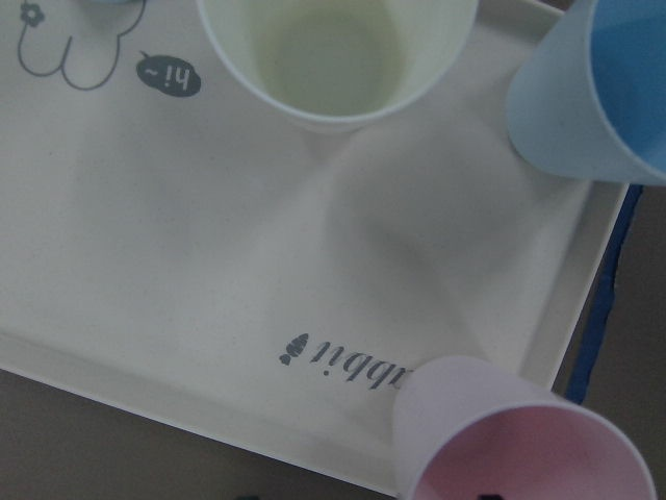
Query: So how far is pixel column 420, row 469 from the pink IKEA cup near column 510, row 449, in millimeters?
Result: 85 mm
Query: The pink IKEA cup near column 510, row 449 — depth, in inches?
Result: 8.1 in
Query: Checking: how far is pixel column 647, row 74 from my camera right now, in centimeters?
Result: 19.1 cm
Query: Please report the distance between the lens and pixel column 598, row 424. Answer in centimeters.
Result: 14.6 cm
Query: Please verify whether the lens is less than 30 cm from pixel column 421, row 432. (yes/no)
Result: yes
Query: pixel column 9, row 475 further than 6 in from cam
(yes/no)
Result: yes
